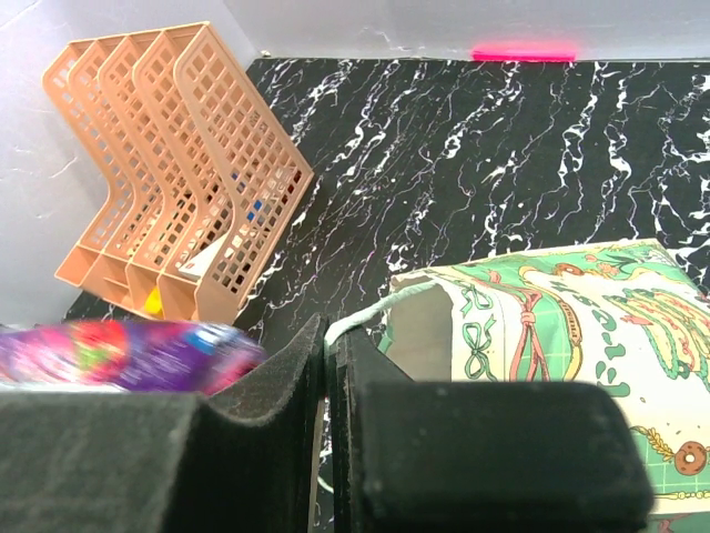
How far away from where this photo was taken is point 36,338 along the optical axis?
179mm

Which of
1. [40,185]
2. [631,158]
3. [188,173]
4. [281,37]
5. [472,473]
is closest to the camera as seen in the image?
[472,473]

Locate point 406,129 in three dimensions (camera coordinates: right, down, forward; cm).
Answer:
(8.0, -22.2, 68.5)

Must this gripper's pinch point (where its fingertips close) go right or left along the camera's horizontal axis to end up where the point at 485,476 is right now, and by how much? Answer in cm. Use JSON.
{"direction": "right", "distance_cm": 1.7}

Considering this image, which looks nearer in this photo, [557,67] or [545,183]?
[545,183]

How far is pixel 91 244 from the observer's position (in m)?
0.739

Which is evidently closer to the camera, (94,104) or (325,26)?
(94,104)

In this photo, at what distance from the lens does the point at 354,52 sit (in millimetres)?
836

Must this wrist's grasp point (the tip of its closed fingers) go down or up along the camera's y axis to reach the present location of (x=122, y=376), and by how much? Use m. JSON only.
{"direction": "down", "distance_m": 0.025}

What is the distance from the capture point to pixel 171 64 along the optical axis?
0.555m

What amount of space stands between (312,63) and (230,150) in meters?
0.421

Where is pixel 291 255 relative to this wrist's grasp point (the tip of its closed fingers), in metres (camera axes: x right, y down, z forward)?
(-0.088, -0.039, 0.500)

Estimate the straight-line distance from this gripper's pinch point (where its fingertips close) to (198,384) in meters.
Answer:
0.071

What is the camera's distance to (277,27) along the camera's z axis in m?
0.903

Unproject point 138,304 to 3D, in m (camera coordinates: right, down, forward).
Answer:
(-0.332, 0.052, 0.662)

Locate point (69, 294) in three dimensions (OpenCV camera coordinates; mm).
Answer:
(-550, 46, 830)

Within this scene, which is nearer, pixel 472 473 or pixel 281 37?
pixel 472 473

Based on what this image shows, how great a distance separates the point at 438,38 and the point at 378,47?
0.408 feet

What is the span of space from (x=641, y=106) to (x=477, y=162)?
0.208 meters

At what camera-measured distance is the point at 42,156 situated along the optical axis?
0.734 metres

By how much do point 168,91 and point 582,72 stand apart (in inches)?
22.18

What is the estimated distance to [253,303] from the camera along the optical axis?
632 mm

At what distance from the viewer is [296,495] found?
0.083 metres

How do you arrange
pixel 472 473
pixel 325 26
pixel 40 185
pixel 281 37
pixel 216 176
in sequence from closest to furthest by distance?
pixel 472 473
pixel 216 176
pixel 40 185
pixel 325 26
pixel 281 37

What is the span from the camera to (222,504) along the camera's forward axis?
0.045 meters

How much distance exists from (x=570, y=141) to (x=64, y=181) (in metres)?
0.823

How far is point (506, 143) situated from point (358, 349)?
0.566 m
